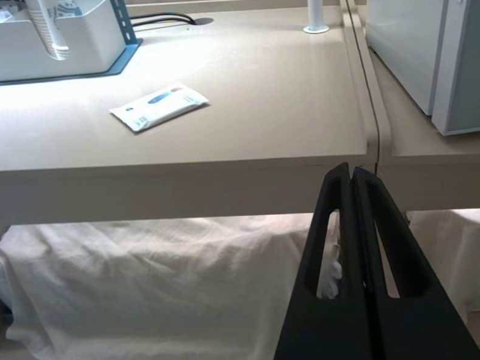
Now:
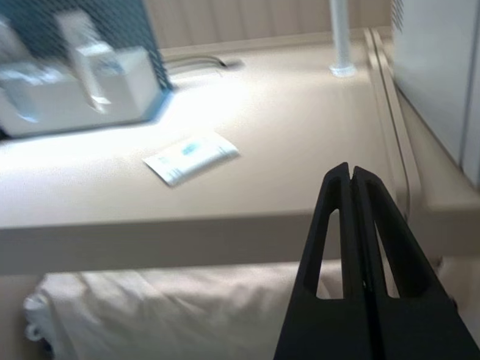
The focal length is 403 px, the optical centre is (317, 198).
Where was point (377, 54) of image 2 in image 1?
[351, 15]
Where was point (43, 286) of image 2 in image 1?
[0, 246]
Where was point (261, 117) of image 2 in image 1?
[232, 71]
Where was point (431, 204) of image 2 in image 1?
[400, 153]
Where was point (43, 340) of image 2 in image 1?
[0, 302]
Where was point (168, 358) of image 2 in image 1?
[136, 318]
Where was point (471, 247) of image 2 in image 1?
[438, 197]
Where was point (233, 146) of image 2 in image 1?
[203, 96]
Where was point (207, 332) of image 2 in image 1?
[175, 292]
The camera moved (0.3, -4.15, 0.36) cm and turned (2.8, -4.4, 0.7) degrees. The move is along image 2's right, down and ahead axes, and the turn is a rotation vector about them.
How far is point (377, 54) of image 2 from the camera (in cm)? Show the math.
In image 1: (351, 15)
Lens distortion: small
Without the rotation = (351, 15) rotated by (-2.8, 4.4, -0.7) degrees = (379, 36)
Parallax in y = 36 - 54 = -18 px
Pixels from centre = 36 - 198 = -162 px
Depth = (focal length * move down - pixels from centre * move ahead) / parallax = (403 * (-4.15) - (-162) * 0.36) / (-18) = (-1672.45 - (-58.32)) / (-18) = -1614.13 / (-18) = 89.7 cm
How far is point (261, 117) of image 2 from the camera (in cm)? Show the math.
In image 1: (232, 71)
Lens distortion: small
Without the rotation = (232, 71) rotated by (-2.8, 4.4, -0.7) degrees = (263, 95)
Parallax in y = 95 - 117 = -22 px
Pixels from centre = 95 - 198 = -103 px
Depth = (focal length * move down - pixels from centre * move ahead) / parallax = (403 * (-4.15) - (-103) * 0.36) / (-22) = (-1672.45 - (-37.08)) / (-22) = -1635.37 / (-22) = 74.3 cm
